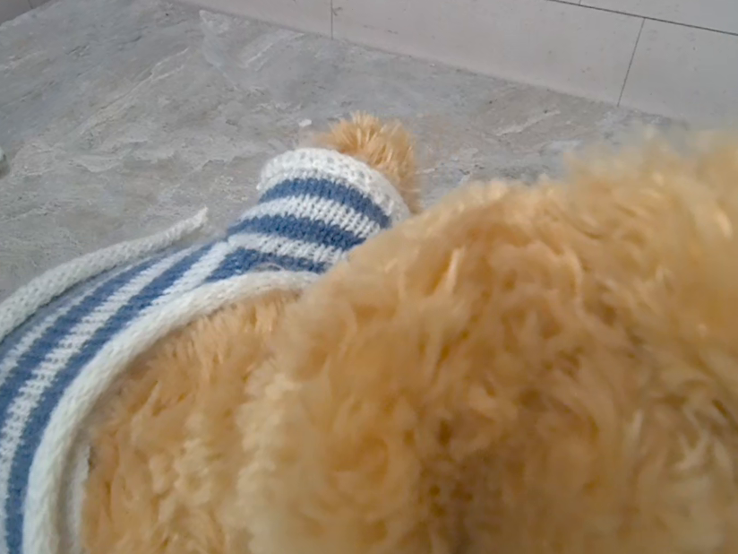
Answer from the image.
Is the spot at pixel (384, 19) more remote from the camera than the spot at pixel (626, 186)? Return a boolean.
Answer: true
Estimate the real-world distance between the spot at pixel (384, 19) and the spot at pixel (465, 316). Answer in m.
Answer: about 0.64 metres
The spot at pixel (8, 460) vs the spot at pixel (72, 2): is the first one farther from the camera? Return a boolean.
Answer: false
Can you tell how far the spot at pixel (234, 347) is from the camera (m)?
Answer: about 0.10 metres
